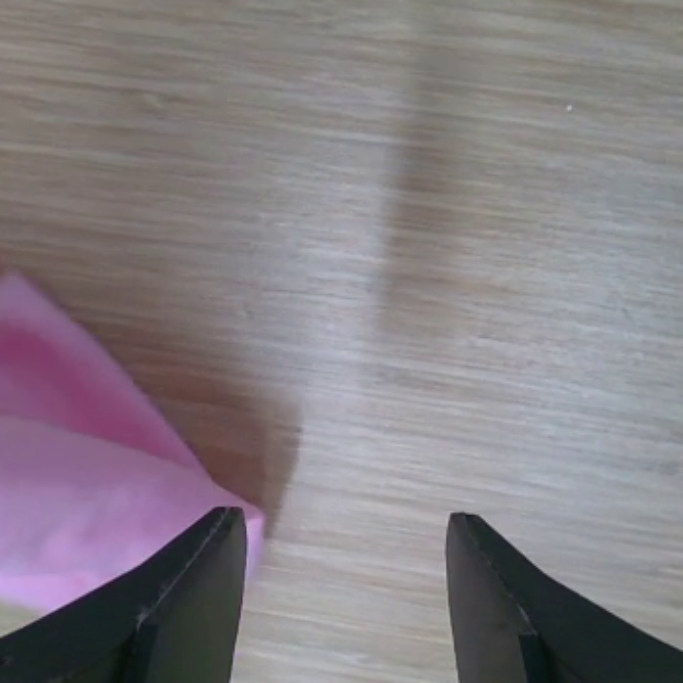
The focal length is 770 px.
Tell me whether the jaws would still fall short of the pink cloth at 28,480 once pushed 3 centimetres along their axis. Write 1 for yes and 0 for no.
1
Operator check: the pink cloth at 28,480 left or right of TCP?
That's left.
